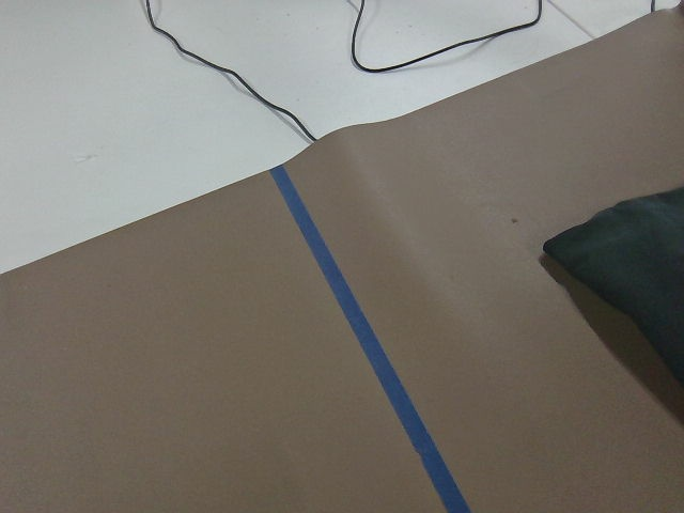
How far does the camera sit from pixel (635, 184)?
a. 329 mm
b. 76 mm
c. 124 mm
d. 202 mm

a.

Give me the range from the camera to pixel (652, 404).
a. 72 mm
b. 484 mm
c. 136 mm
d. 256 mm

d.

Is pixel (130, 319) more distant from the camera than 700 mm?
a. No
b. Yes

a.

